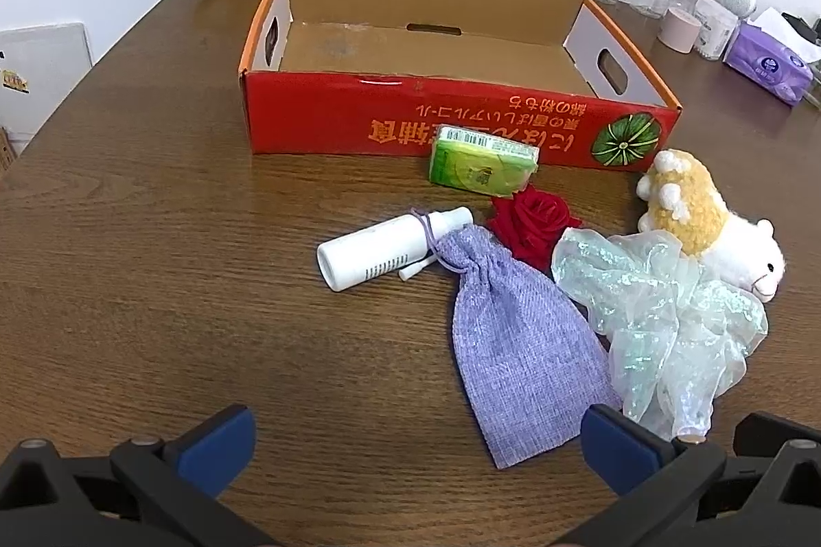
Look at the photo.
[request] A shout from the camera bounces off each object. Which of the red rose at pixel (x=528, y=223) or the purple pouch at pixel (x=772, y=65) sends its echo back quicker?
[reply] the red rose
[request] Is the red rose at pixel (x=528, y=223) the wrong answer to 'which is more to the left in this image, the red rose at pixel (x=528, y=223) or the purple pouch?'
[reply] no
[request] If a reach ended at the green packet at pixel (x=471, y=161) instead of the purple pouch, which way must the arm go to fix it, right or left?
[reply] right
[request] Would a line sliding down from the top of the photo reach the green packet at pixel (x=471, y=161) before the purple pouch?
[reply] no
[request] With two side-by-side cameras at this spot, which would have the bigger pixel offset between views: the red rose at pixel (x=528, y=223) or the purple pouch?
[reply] the red rose
